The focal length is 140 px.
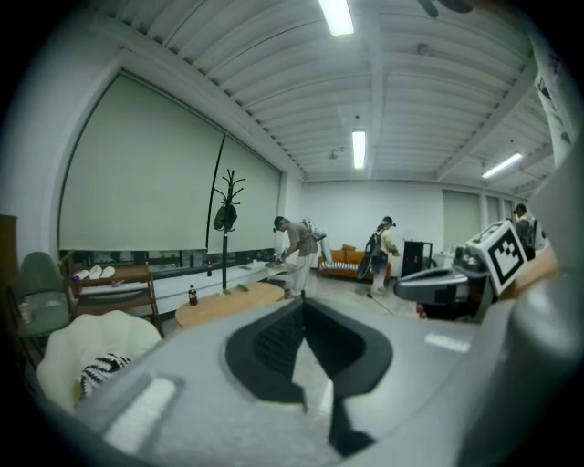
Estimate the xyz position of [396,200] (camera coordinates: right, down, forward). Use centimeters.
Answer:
(251.7, -76.5, 313.8)

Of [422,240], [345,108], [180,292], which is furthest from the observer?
[422,240]

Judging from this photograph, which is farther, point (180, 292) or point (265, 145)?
point (265, 145)

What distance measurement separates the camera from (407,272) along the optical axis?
2415 millimetres

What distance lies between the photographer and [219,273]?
1819 millimetres

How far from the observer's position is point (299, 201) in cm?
399.3

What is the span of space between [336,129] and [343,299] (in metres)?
2.915

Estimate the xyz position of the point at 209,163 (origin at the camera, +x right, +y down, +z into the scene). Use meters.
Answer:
(-1.269, -0.923, 1.618)

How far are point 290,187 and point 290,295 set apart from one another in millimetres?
2566

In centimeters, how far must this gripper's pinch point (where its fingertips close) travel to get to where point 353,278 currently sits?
360.6

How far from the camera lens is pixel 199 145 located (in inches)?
56.03

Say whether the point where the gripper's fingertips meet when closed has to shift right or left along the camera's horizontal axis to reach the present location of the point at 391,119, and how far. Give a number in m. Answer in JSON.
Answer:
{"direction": "right", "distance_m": 1.396}

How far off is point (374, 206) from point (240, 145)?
338.4cm

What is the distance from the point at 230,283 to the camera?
183.0 centimetres

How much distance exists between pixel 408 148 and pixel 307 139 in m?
2.023

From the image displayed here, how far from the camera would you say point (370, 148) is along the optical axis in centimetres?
218.9

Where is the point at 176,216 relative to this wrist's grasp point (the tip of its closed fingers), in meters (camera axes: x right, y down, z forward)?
(-1.458, -0.204, 1.185)

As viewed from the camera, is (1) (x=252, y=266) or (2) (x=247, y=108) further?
(1) (x=252, y=266)

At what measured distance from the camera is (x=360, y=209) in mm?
3498

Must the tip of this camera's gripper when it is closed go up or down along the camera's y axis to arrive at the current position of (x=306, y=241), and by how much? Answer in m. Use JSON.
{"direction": "down", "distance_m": 0.124}

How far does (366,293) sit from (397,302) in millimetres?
594

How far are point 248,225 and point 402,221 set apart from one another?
3.627 metres

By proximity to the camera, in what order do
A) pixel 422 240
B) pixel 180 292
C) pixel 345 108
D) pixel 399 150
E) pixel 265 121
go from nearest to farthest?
pixel 180 292, pixel 345 108, pixel 265 121, pixel 399 150, pixel 422 240

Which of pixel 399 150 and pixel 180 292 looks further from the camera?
pixel 399 150

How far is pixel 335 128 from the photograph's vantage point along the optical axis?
2.014 m

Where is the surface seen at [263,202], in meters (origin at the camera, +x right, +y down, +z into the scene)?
(-0.772, -0.558, 2.803)

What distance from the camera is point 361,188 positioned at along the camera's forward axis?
11.517ft
